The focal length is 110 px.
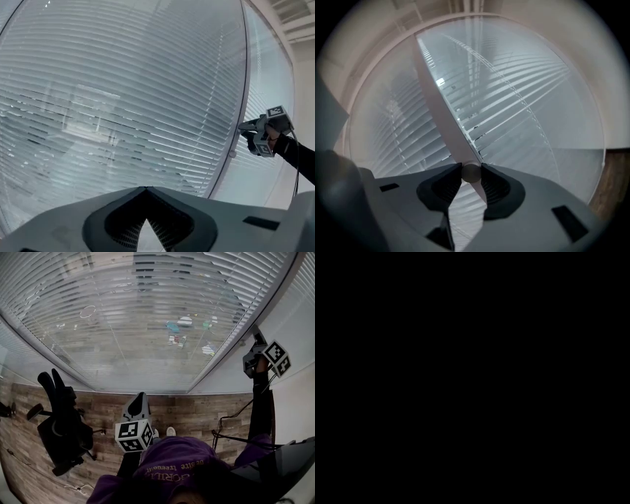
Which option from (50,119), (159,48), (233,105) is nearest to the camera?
(50,119)

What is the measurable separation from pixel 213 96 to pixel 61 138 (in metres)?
0.51

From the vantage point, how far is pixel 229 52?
1.274 feet

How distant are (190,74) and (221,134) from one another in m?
0.25

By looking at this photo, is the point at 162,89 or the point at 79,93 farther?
the point at 162,89

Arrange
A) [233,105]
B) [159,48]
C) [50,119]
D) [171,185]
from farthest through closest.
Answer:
1. [233,105]
2. [171,185]
3. [159,48]
4. [50,119]

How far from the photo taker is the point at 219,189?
43.5 cm

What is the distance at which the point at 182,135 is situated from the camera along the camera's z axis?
1.147 feet

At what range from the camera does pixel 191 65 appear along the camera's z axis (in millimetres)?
337

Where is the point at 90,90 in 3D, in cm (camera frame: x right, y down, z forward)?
(-17.1, -9.6, 25.0)

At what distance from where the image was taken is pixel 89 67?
0.24 meters

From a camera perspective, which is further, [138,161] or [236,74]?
[236,74]

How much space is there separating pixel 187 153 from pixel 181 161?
0.04 m

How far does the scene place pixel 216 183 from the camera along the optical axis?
42.5cm

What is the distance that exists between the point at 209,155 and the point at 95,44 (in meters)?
0.52

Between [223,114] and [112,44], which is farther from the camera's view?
[223,114]

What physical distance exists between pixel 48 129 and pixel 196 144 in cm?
46.0

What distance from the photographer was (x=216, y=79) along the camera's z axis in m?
0.38

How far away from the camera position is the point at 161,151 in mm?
328

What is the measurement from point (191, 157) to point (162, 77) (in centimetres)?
27.5

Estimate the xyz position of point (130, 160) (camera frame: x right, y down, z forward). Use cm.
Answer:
(-7.7, 9.8, 29.9)

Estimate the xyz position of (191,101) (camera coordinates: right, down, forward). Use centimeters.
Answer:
(10.9, -7.8, 34.8)

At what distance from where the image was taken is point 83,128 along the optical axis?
0.825 feet
